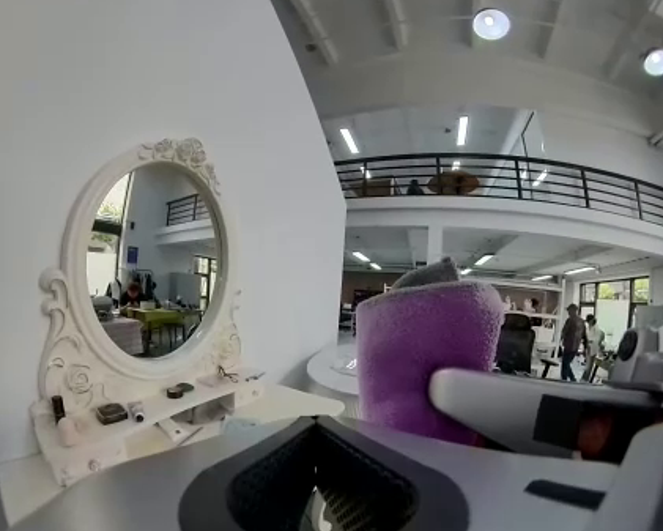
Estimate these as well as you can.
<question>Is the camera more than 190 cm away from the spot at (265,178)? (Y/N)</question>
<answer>N</answer>
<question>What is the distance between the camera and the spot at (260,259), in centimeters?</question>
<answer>100.0 cm</answer>
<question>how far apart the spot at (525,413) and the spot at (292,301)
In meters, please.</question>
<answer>1.243 m</answer>
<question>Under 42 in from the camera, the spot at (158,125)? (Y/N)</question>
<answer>Y</answer>
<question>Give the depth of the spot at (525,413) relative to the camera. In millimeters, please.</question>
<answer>74 mm</answer>
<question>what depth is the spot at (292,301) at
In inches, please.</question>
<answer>50.1 in</answer>
